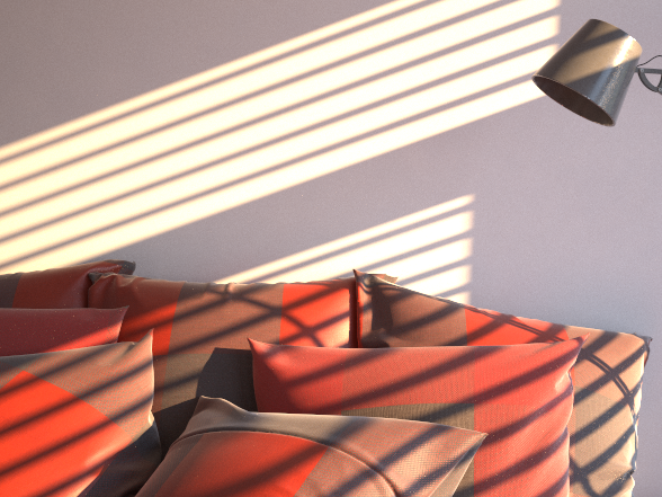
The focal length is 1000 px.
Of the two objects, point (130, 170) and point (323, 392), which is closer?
point (323, 392)

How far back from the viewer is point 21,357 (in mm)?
2143

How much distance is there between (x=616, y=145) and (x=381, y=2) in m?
0.70

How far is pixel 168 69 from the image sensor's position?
2646 mm

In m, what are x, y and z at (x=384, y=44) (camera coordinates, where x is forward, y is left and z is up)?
(2.57, -0.14, 0.52)

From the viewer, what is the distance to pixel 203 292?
95.4 inches

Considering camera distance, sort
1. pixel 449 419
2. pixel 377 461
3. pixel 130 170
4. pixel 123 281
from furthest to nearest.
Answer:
pixel 130 170 > pixel 123 281 > pixel 449 419 > pixel 377 461

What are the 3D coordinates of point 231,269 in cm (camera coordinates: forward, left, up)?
(268, 27, -6)

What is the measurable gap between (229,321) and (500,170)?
2.64ft

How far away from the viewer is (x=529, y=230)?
2575mm

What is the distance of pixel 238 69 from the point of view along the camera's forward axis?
2.62 meters

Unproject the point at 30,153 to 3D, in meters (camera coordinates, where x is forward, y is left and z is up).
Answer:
(2.71, 0.80, 0.25)

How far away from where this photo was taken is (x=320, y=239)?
104 inches

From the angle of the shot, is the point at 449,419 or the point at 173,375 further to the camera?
the point at 173,375

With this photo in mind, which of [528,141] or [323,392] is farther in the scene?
[528,141]

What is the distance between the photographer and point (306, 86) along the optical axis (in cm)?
261

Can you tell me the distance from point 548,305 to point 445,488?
34.2 inches

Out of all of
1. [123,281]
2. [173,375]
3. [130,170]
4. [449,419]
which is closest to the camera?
[449,419]

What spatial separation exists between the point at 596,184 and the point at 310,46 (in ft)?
2.68

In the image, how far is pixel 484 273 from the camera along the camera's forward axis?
2.60 metres

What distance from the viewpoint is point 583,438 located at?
2185 millimetres

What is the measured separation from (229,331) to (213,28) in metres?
0.82

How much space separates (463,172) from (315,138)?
40 cm
